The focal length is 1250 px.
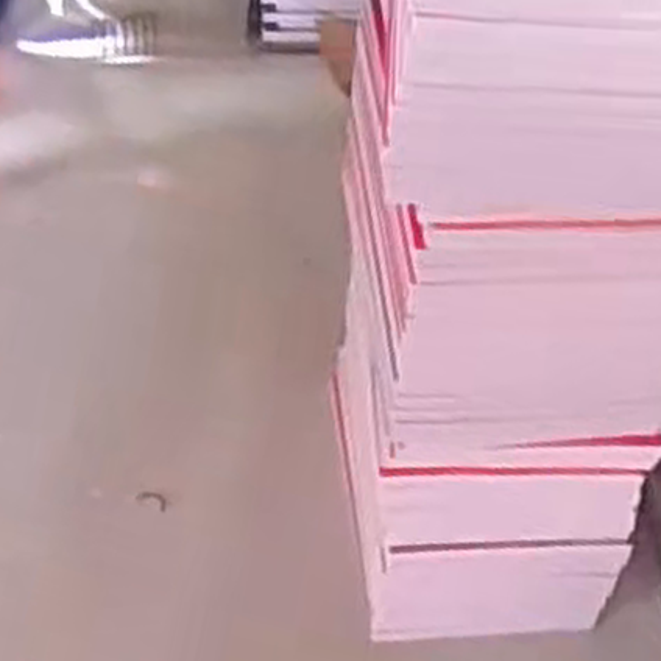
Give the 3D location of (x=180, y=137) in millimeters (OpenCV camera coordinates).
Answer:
(-77, -98, 638)

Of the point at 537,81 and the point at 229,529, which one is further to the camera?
the point at 229,529

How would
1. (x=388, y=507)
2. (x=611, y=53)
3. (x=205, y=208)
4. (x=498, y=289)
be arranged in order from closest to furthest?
(x=611, y=53)
(x=498, y=289)
(x=388, y=507)
(x=205, y=208)

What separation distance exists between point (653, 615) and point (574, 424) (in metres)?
0.123

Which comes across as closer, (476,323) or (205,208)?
(476,323)

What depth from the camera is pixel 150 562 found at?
475 mm

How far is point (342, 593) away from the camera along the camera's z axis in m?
0.477

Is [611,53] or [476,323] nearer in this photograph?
[611,53]

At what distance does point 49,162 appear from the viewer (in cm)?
63.6

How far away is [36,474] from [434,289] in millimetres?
236

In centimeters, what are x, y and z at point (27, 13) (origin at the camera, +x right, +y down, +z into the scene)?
(-18.0, -18.8, 73.5)

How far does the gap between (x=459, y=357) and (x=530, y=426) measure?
39 millimetres

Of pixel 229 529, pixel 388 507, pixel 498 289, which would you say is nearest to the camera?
pixel 498 289

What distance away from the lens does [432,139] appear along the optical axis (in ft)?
0.999

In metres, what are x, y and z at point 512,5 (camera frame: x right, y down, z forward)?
(0.038, -0.069, 0.279)

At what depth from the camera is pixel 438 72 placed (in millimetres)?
291

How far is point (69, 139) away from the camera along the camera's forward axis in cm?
64.5

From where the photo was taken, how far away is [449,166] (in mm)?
311

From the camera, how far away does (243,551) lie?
1.595 feet

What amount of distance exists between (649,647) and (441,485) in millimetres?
119

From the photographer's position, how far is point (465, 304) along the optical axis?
339mm

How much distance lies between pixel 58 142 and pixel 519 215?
378 mm

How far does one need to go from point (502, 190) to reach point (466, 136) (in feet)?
0.064
